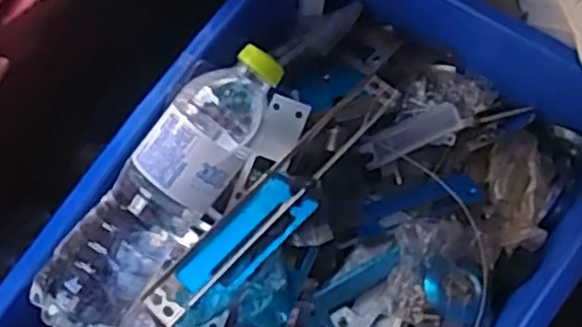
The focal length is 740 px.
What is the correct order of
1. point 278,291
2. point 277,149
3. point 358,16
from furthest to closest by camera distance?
1. point 358,16
2. point 277,149
3. point 278,291

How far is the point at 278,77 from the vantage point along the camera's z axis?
49.8cm

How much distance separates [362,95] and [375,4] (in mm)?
87

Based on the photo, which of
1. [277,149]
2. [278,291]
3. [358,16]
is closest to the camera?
[278,291]

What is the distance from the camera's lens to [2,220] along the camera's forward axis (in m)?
0.617

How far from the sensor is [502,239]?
0.576 metres

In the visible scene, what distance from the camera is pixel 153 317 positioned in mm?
503

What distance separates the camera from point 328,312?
1.731 ft

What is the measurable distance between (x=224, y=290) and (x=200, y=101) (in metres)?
0.130

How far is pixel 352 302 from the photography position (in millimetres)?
533

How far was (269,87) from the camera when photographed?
1.642 ft

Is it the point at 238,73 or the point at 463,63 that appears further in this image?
the point at 463,63

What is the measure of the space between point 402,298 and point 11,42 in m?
0.315

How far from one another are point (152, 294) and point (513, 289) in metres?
0.256

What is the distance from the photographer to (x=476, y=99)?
0.585 meters

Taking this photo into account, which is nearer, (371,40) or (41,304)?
(41,304)

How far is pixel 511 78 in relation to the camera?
572 mm

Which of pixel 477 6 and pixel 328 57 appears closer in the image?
pixel 477 6

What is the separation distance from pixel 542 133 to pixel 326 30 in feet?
0.640

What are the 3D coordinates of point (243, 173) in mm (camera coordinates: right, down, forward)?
(-35, 7, 553)

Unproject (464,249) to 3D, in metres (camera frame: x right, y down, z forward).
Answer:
(0.130, 0.064, 0.552)

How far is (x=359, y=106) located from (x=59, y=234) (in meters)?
0.240

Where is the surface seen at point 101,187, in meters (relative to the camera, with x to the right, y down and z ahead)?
(-0.134, 0.017, 0.523)
